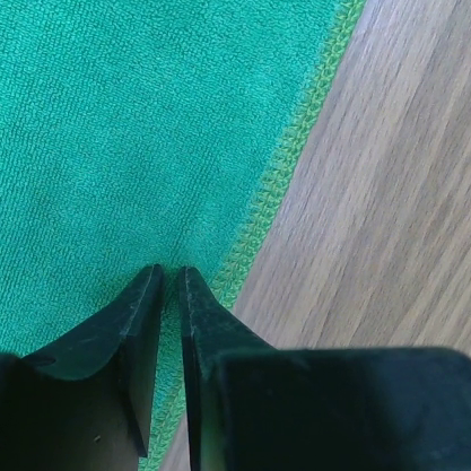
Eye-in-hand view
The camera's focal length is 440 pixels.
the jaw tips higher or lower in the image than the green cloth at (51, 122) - lower
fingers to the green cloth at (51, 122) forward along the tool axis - 24 millimeters
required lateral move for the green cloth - left
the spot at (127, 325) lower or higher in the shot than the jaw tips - lower
